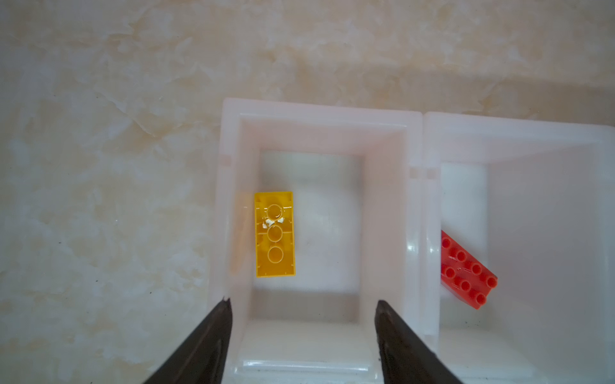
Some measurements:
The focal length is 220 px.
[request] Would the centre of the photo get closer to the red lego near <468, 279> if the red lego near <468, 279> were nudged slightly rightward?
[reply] No.
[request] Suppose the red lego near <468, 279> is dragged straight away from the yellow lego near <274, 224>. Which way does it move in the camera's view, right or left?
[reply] Right.
